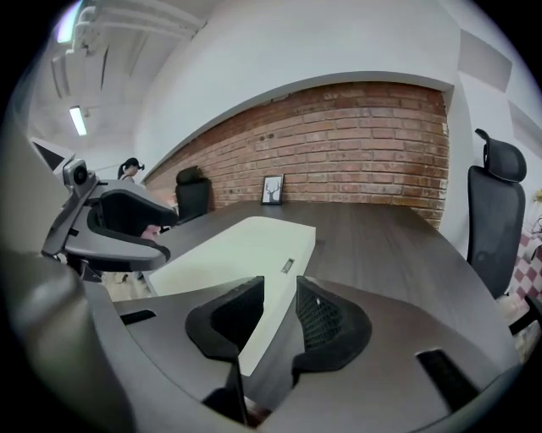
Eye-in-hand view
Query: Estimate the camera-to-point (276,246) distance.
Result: 10.1 inches.
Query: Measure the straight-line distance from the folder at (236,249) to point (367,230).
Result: 16.0 inches.
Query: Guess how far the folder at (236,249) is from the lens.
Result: 10.0 inches.
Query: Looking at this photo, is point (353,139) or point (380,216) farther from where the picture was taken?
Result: Point (353,139).
